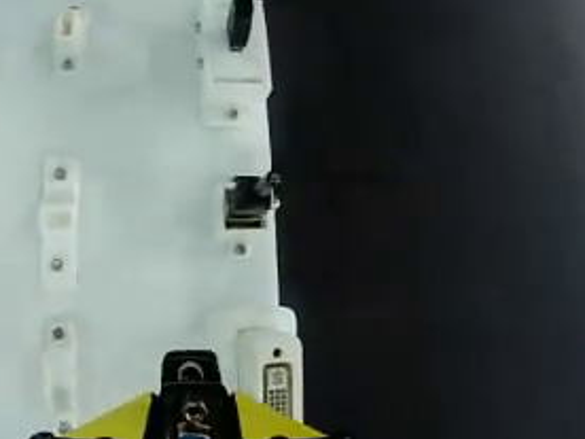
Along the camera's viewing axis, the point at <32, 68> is 7.1 inches out.
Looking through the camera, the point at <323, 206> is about 8.6 inches away.
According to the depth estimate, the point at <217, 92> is 7.4 inches from the camera.
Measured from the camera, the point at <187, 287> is 7.3 inches away.
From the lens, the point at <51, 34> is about 7.3 inches away.
